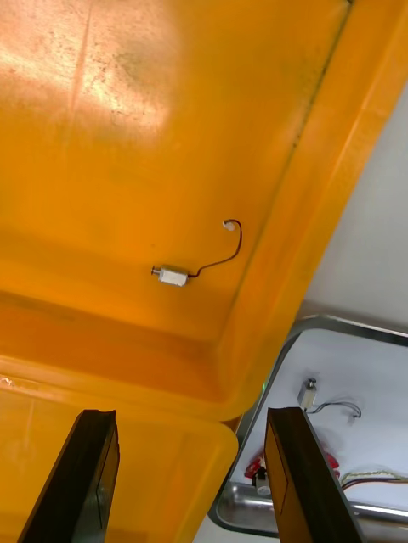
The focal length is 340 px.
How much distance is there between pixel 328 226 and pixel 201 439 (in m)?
0.20

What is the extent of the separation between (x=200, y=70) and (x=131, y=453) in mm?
344

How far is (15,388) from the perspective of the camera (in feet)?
0.72

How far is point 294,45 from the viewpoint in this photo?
0.695 feet

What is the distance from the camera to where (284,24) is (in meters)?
0.21

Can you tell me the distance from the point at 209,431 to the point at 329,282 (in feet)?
0.49

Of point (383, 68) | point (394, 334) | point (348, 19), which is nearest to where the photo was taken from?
point (383, 68)

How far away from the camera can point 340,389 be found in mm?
309

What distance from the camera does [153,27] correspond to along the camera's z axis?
20.6cm

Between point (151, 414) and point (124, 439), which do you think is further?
point (124, 439)

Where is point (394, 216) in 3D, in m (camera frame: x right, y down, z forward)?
(0.153, -0.036, 0.254)

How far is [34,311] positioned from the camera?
26.1cm

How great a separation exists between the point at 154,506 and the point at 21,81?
417mm

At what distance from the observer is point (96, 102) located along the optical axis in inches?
8.66

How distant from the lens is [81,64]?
212 mm

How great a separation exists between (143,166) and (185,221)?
0.05 meters

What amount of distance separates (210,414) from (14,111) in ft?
0.80

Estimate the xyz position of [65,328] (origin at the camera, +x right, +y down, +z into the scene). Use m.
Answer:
(-0.100, 0.050, 0.254)

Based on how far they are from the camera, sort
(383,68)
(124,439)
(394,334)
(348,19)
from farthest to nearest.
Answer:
(124,439)
(394,334)
(348,19)
(383,68)

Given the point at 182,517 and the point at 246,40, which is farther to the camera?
the point at 182,517

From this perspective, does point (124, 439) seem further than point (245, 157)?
Yes

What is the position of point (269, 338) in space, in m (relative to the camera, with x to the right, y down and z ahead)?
(0.046, 0.048, 0.212)

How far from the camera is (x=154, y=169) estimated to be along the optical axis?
23.6cm
